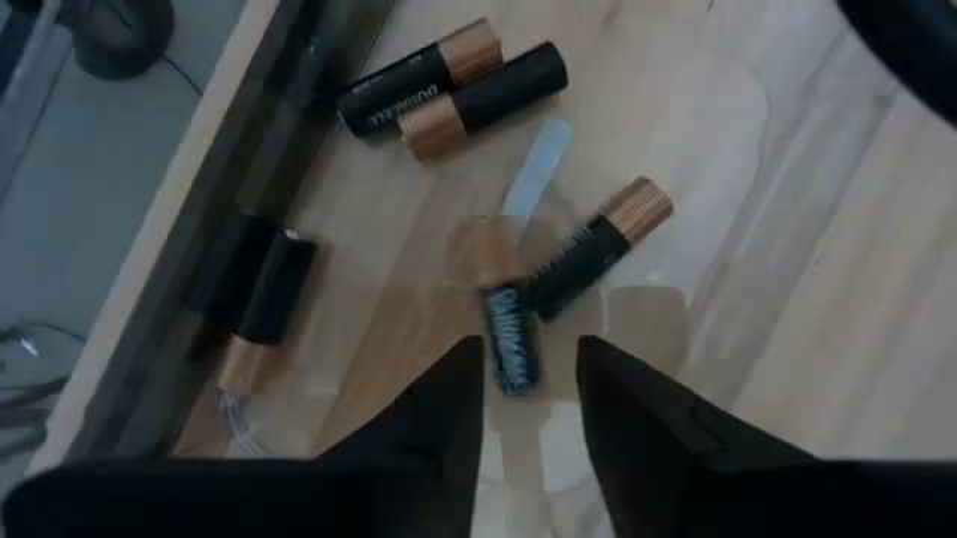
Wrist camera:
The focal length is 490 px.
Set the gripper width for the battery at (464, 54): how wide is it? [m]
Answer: 0.013 m or so.
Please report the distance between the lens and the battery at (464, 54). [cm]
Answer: Depth: 13.1 cm.
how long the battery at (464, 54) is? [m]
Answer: I'd say 0.048 m.
